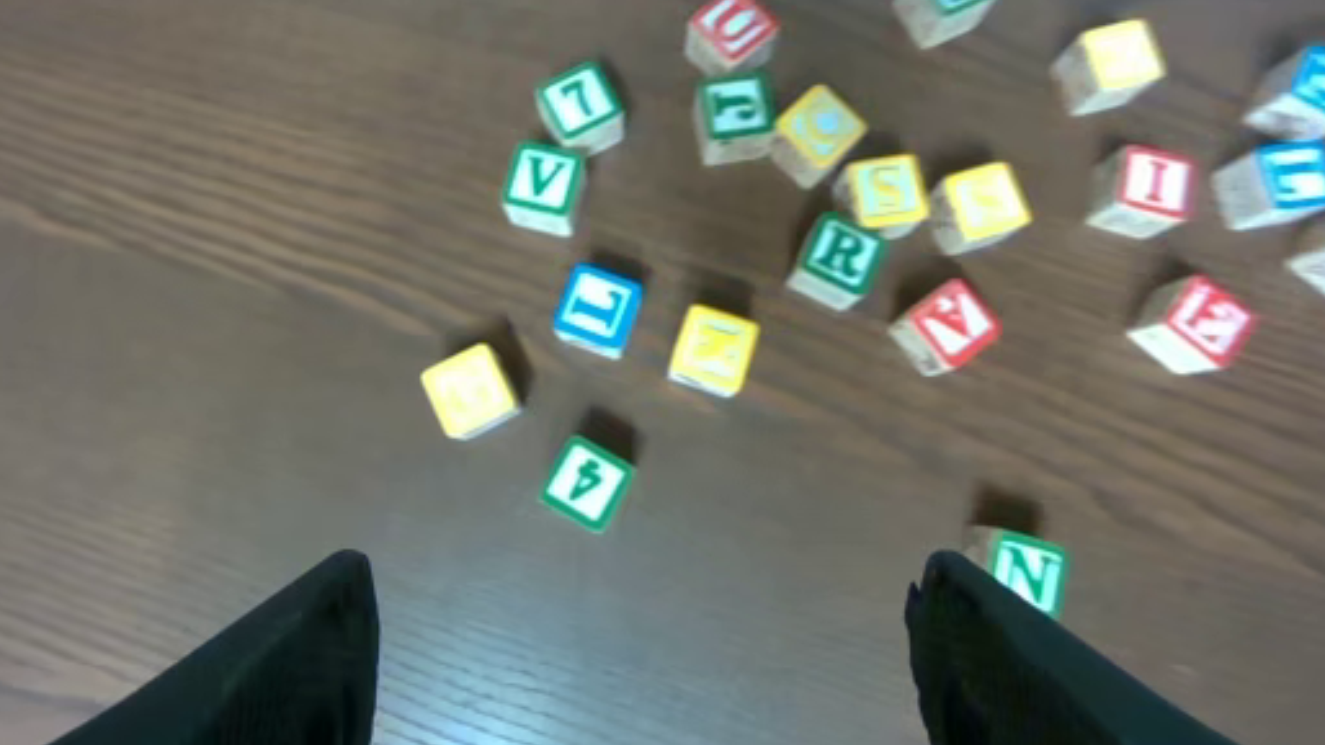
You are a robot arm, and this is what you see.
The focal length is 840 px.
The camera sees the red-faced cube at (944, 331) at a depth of 35.3 centimetres.
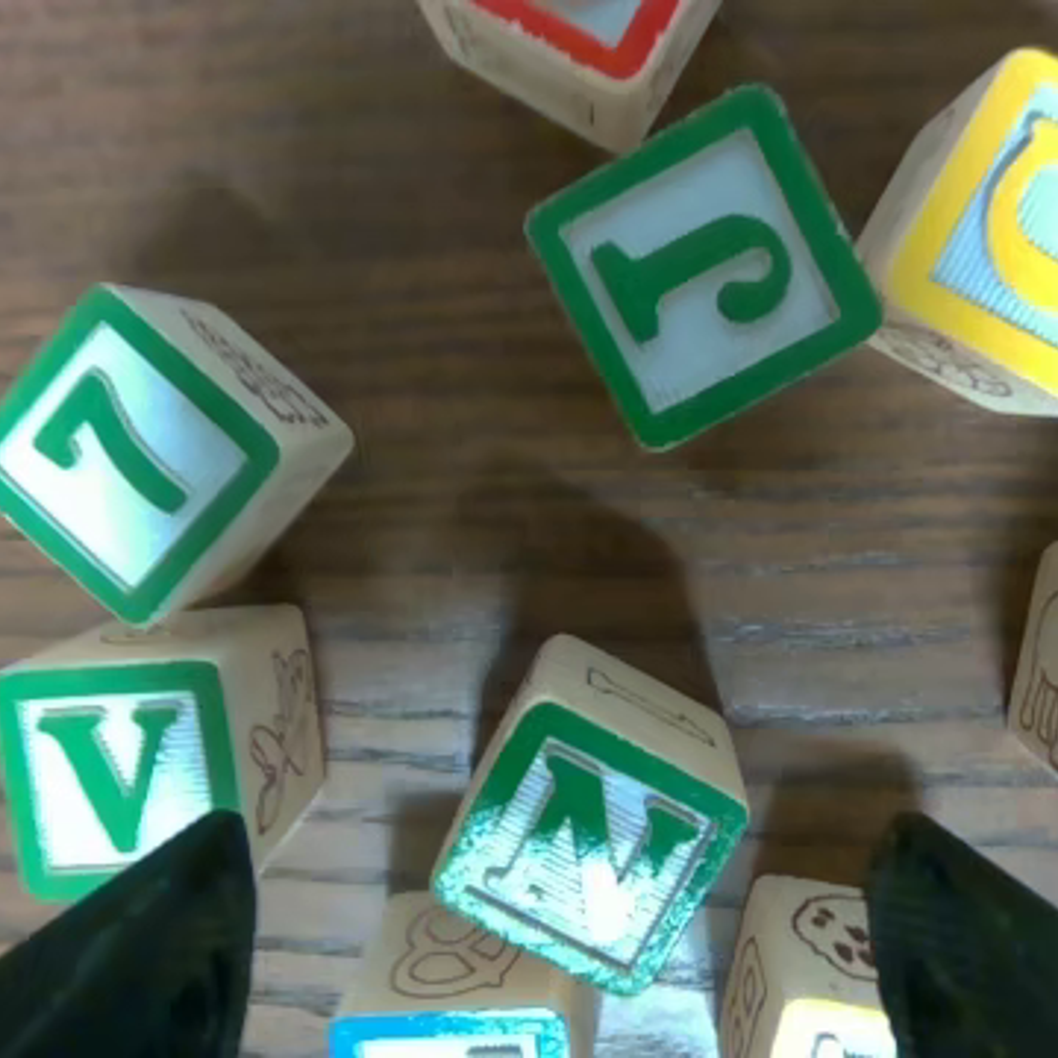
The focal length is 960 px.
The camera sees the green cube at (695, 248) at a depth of 10.3 centimetres.
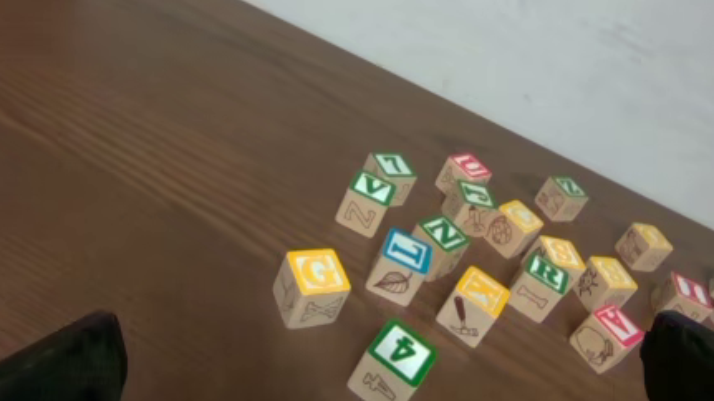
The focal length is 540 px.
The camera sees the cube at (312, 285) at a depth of 28.3 centimetres.
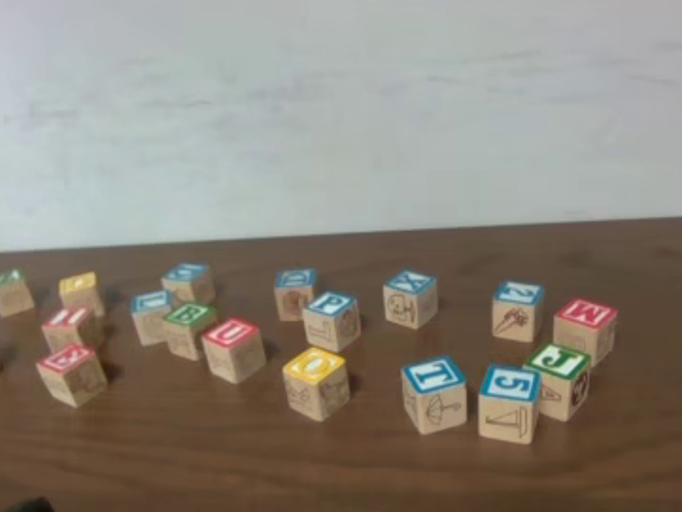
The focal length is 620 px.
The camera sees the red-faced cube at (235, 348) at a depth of 41.2 centimetres.
